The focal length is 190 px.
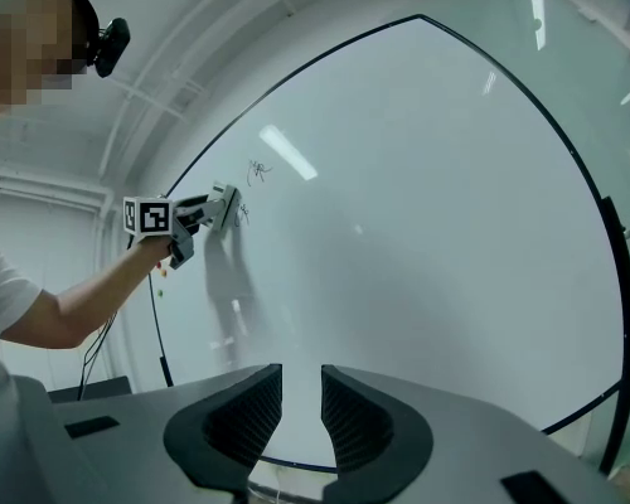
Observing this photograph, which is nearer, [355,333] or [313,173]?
[355,333]

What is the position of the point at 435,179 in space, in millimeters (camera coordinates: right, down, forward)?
(175, -108, 248)

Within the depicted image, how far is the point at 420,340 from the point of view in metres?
0.230

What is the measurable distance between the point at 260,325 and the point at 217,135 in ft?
1.817

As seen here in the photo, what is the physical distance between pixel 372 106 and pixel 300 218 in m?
0.249

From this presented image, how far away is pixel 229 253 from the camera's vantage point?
15.80 inches

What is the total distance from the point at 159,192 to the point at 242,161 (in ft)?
5.609

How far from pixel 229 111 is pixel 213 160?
1031mm

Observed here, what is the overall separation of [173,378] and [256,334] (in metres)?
0.505

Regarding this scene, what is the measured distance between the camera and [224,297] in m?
0.394

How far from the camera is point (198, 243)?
1.512ft

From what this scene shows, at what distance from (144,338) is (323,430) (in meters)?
1.673

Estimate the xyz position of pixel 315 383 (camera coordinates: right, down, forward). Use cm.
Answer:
(0.3, 22.6, 28.3)

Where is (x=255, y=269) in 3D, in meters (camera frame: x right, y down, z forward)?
(-0.119, 0.033, 0.365)

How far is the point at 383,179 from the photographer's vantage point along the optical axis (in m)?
0.281

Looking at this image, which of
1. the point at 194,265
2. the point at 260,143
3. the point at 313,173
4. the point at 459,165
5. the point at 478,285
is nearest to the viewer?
the point at 478,285

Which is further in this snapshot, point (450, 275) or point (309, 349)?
point (309, 349)

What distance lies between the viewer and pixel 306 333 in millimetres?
302

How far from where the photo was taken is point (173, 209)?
317 mm

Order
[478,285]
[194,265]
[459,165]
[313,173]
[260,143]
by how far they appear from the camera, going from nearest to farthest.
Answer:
[478,285] → [459,165] → [313,173] → [260,143] → [194,265]

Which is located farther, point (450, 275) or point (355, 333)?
point (355, 333)

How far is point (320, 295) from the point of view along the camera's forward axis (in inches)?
11.81

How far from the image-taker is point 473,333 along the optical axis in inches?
7.95
